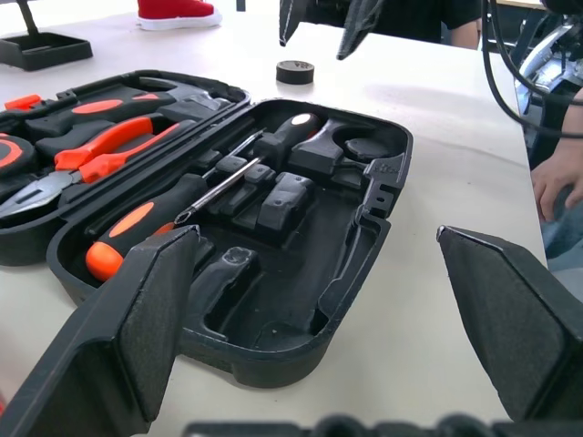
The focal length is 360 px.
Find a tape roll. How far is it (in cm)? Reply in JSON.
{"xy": [296, 70], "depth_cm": 45.7}
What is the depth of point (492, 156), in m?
0.331
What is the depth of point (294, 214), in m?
0.213
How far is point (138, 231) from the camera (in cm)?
18.3
